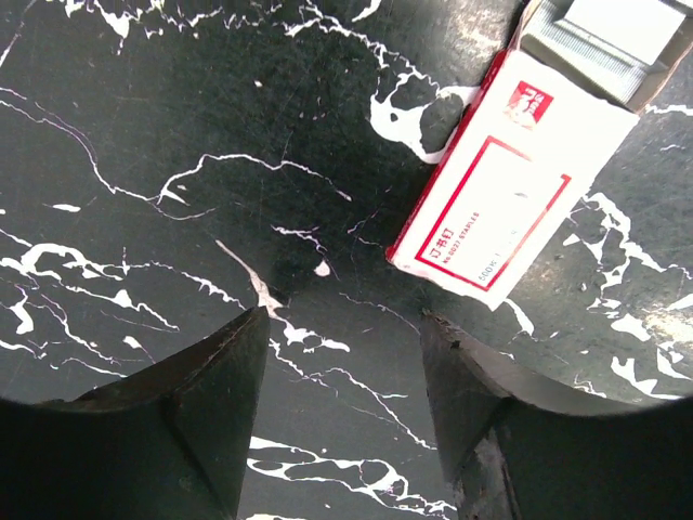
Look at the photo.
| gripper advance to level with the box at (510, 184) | 0.5 inches. |
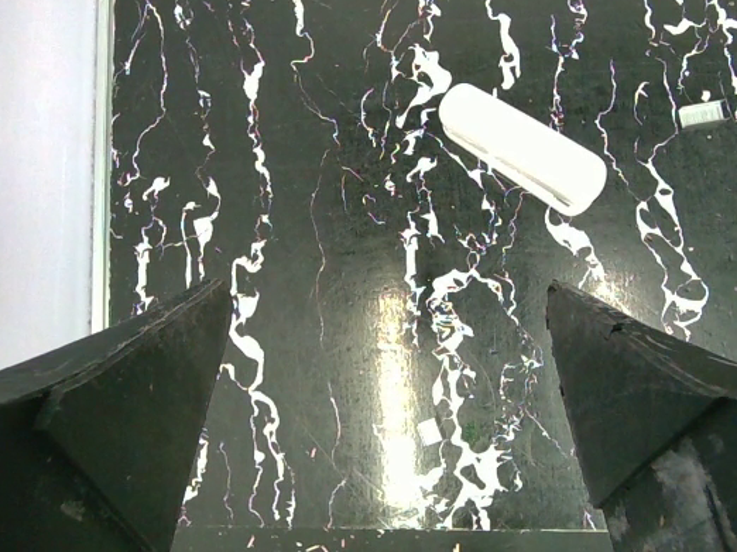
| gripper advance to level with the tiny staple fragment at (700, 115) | 7.4 inches. |
